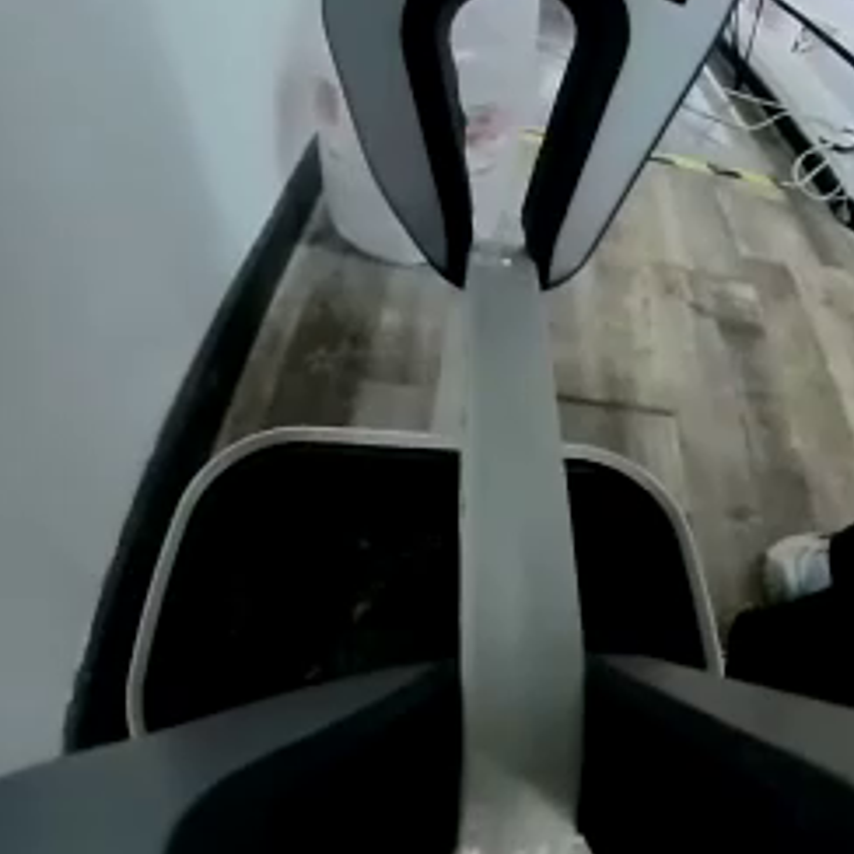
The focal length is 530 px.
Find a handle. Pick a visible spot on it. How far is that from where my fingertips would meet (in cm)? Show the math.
Where the fingertips would meet: at (540, 646), depth ~ 11.0 cm
Handle: at (519, 526), depth ~ 10.2 cm
Ahead = object depth - fingertip depth = 10.2 - 11.0 = -0.8 cm
Right of the fingertips ~ -0.5 cm
Down from the fingertips ~ -2.9 cm
Straight-line distance = sqrt(ahead**2 + right**2 + down**2) = sqrt((-0.8)**2 + (-0.5)**2 + (-2.9)**2) = 3.0 cm
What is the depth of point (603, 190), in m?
0.137
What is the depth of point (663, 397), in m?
0.712
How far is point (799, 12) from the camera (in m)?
1.456
